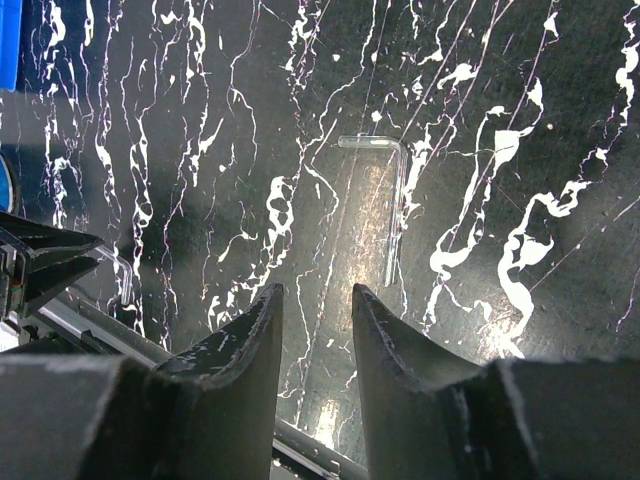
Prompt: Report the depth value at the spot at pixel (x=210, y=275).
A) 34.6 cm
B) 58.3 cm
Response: A) 34.6 cm

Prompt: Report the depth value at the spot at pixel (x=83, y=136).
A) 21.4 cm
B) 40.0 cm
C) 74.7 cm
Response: B) 40.0 cm

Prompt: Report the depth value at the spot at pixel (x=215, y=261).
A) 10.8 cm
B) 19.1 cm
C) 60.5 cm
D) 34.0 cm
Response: D) 34.0 cm

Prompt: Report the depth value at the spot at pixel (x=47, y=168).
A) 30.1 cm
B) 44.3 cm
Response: B) 44.3 cm

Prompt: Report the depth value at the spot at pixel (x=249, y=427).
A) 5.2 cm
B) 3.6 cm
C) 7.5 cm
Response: C) 7.5 cm

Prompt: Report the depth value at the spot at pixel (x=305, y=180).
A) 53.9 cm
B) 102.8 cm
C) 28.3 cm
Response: C) 28.3 cm

